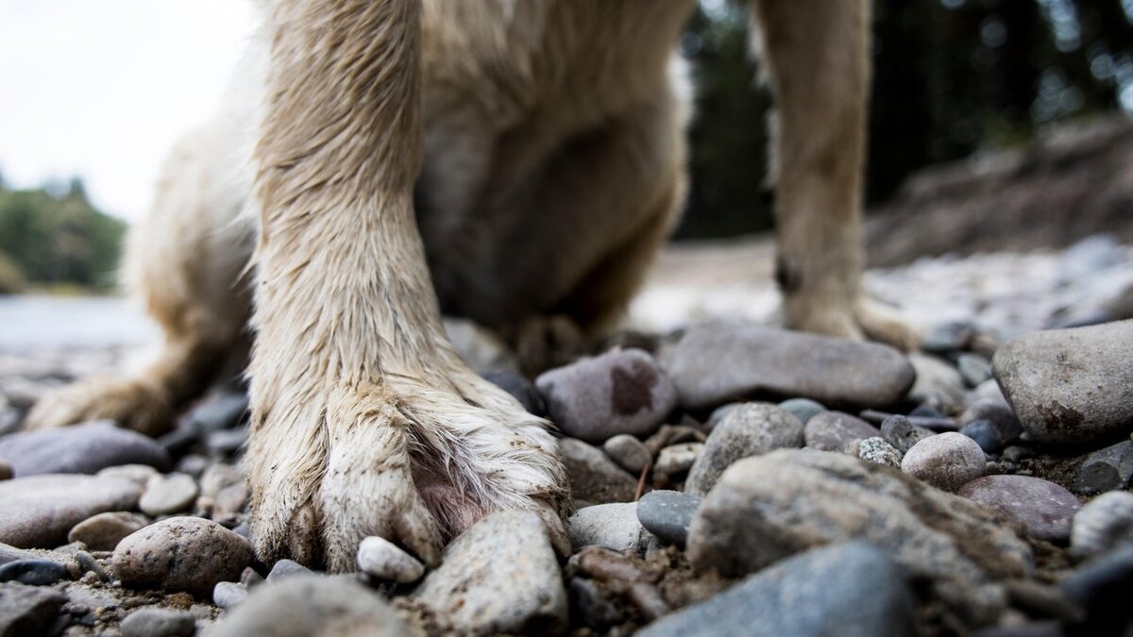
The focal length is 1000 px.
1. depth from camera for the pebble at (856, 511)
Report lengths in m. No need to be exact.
0.22
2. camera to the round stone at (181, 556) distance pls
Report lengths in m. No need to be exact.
0.26
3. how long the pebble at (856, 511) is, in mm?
73
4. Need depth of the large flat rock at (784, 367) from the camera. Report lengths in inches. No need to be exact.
15
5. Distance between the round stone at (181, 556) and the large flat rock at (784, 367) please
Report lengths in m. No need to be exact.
0.22
